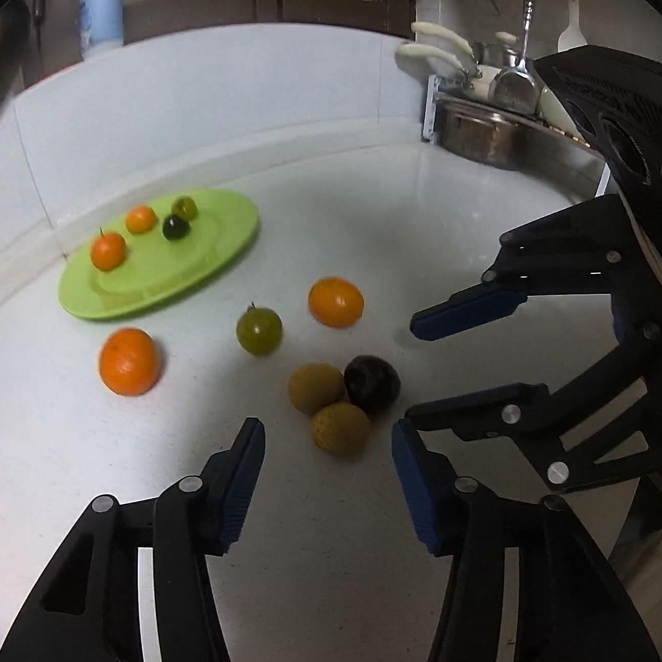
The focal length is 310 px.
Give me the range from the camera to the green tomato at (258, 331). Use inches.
about 7 inches

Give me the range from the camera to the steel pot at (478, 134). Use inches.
about 17 inches

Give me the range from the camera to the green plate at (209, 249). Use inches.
about 10 inches

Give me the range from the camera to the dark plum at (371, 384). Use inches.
about 6 inches

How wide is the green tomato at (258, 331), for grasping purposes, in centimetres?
about 3 centimetres

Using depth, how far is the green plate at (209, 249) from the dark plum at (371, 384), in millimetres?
about 197 millimetres

